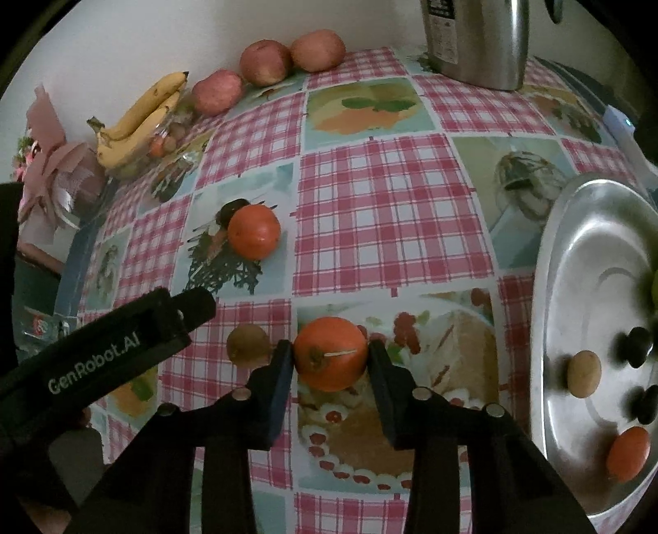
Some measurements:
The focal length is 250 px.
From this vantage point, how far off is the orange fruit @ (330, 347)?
Roughly 10.7 centimetres.
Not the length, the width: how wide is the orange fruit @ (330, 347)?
About 3.4 centimetres.
